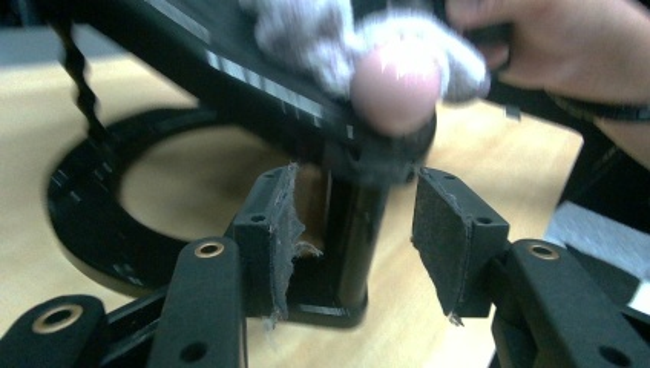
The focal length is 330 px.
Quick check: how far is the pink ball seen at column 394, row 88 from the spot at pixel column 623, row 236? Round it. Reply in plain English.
From the pink ball seen at column 394, row 88 to the spot at pixel column 623, row 236 it is 159 cm.
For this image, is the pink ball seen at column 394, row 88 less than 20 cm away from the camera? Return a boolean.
true
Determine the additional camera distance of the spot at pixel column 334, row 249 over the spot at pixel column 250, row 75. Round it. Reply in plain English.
Measured from the camera, the spot at pixel column 334, row 249 sits behind the spot at pixel column 250, row 75 by 5 cm.
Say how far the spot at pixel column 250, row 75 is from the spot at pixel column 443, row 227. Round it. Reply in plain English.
distance from the spot at pixel column 250, row 75 to the spot at pixel column 443, row 227 is roughly 8 cm
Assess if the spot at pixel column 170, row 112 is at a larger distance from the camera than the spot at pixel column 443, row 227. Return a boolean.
true
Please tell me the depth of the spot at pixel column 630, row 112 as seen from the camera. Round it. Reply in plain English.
In camera coordinates, the spot at pixel column 630, row 112 has a depth of 23 cm.
